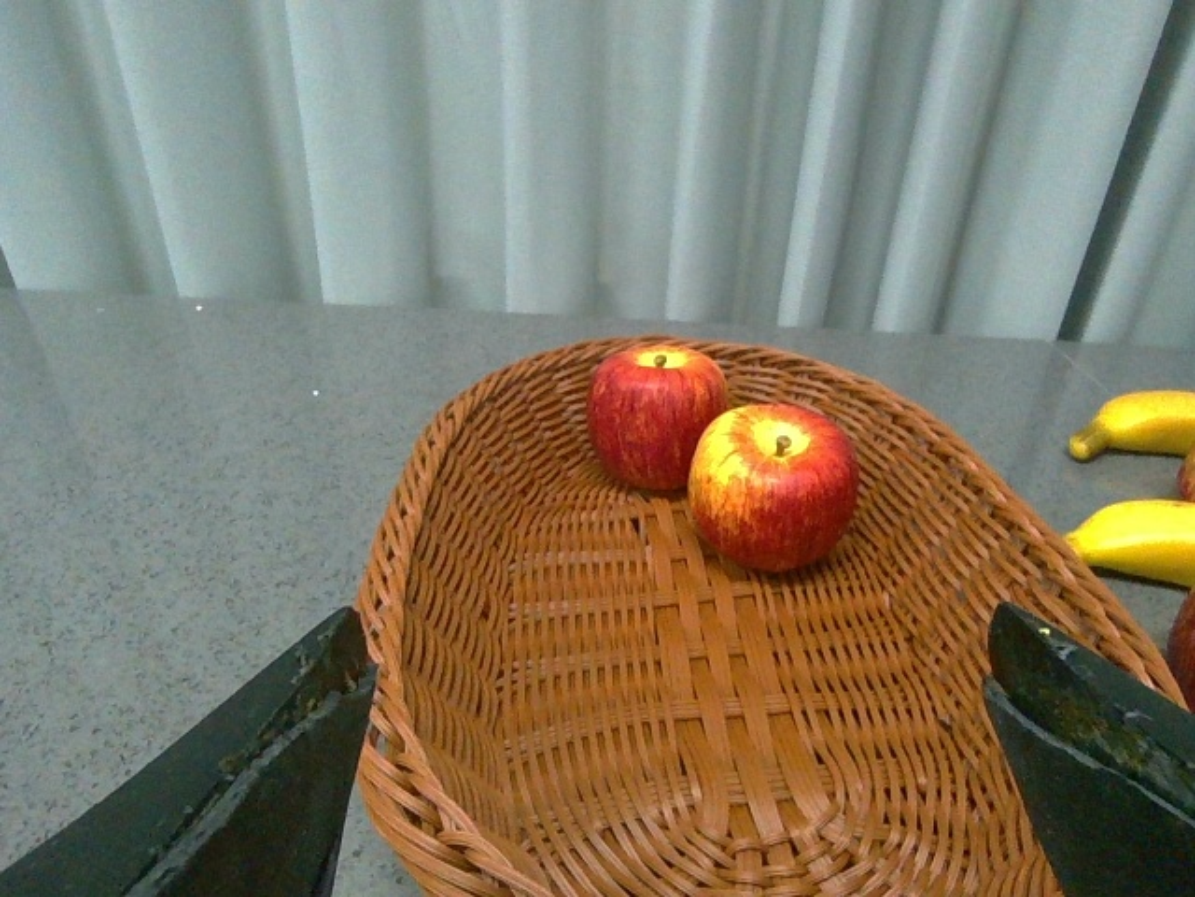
Q1. If the banana at <1154, 419> were put where the apple at <773, 477> is and the apple at <773, 477> where the banana at <1154, 419> is, would the apple at <773, 477> be moving away from the camera?
A1. yes

Q2. If the robot was trying to centre the banana at <1154, 419>, did its aim overshoot to the left?
A2. yes

Q3. To move the view from the apple at <773, 477> over to the banana at <1154, 419>, should the frame pan right or left?
A3. right

